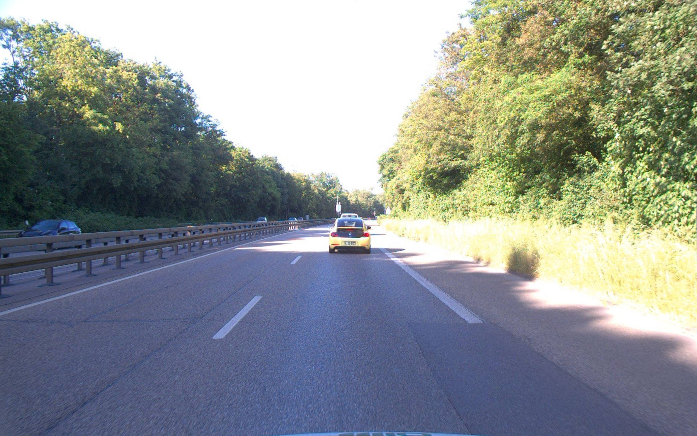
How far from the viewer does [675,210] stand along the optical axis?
46.6 ft

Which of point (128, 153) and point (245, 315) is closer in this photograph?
point (245, 315)

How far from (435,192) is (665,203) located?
117 ft

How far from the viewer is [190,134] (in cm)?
7998

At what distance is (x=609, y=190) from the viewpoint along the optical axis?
19.0 meters

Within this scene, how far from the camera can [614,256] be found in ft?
37.3

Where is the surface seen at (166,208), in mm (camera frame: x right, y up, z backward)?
(-23936, 702, -74696)

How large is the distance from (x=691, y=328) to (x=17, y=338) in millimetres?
9102

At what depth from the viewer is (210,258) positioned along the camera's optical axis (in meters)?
20.3

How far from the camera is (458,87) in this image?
38418 millimetres

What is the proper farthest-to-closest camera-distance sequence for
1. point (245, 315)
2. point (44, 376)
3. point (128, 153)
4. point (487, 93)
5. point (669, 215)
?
point (128, 153), point (487, 93), point (669, 215), point (245, 315), point (44, 376)

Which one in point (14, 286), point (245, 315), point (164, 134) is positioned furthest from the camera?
point (164, 134)

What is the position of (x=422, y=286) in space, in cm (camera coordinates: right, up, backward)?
(150, -152, -1296)

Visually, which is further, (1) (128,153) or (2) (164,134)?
(2) (164,134)

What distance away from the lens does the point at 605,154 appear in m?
20.8

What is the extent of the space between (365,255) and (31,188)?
33207 millimetres

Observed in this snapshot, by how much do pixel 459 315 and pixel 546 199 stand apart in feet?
58.6

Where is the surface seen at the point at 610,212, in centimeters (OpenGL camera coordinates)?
(801, 7, -1831)

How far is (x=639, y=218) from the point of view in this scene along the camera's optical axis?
17.5 metres

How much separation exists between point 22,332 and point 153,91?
71775 millimetres

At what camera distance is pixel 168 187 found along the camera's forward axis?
226ft

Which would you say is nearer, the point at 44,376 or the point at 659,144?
the point at 44,376

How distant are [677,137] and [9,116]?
38.8 m
